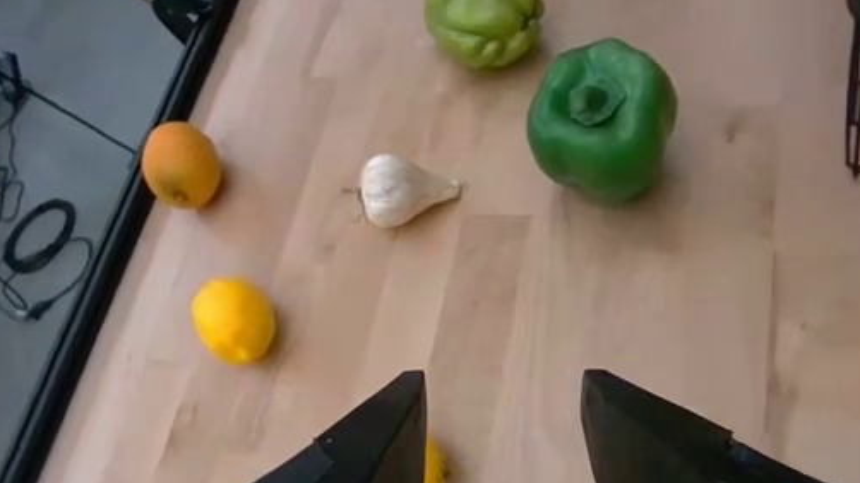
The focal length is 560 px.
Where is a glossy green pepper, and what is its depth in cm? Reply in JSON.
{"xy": [602, 115], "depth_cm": 28.6}
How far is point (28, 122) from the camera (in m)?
2.348
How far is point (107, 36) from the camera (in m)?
2.381
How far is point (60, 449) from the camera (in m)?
0.430
